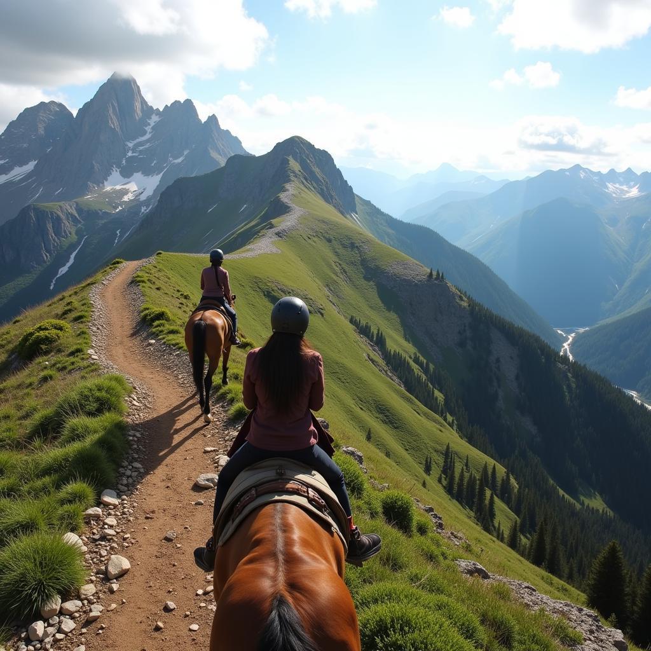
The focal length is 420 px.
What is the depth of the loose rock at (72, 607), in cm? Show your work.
Edges: (60, 612), (81, 602)
Physical size ~ 39.1 cm
Size in the image = sqrt((81 - 60)**2 + (612 - 602)**2) = 23 px
Distance = focal length * physical size / size in the image = 420 * 39.1 / 23 = 714.0 cm
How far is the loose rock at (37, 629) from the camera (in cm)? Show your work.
Edges: (37, 621), (36, 641)
Physical size ~ 31.6 cm
Size in the image = sqrt((37 - 36)**2 + (641 - 621)**2) = 20 px
Distance = focal length * physical size / size in the image = 420 * 31.6 / 20 = 663.6 cm
